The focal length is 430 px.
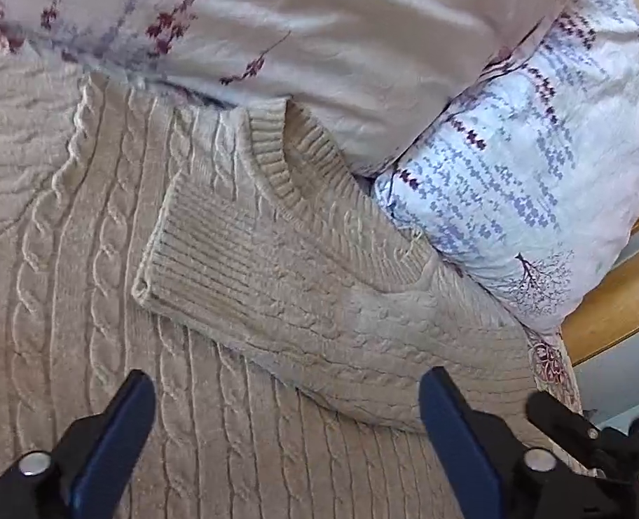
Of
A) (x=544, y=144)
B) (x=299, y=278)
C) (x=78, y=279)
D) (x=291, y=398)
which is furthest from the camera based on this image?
(x=544, y=144)

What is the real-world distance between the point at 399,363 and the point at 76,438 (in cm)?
21.7

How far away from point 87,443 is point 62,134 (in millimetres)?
145

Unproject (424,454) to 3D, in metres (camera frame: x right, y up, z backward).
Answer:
(0.065, -0.117, -0.237)

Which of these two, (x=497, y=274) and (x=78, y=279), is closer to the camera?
(x=78, y=279)

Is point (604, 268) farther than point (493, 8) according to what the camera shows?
Yes

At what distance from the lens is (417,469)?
22.6cm

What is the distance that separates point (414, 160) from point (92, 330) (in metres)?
0.291

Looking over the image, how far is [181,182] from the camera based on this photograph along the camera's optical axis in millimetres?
208

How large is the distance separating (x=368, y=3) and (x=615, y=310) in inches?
68.46

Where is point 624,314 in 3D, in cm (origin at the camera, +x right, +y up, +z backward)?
(123.7, -21.0, -141.2)

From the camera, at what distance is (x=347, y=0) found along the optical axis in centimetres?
20.3

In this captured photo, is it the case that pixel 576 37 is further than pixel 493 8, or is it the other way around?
pixel 576 37

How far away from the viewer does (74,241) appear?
148mm

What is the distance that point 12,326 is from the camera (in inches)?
4.46

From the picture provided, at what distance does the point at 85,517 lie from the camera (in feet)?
0.194

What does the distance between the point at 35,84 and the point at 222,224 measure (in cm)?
12.1

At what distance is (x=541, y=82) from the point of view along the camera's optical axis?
12.55 inches

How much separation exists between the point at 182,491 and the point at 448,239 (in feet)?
1.039

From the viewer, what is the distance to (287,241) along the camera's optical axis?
0.243m

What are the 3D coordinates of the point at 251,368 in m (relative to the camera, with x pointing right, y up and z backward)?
(-0.029, -0.047, -0.182)

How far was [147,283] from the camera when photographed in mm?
165

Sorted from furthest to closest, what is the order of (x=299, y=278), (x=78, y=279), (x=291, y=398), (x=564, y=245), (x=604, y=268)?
(x=604, y=268) → (x=564, y=245) → (x=299, y=278) → (x=291, y=398) → (x=78, y=279)
